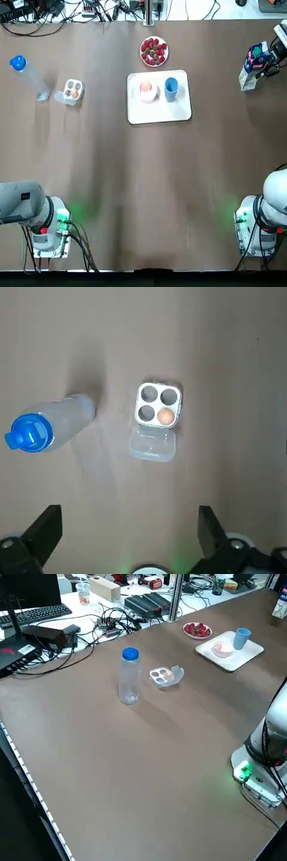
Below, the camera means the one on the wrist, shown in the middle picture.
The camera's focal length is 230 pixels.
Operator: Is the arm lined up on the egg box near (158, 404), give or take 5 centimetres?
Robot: No.
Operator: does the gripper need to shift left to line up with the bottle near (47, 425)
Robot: Yes.
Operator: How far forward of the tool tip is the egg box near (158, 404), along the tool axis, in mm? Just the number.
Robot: 418
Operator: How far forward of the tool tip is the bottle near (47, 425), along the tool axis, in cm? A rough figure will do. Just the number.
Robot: 22
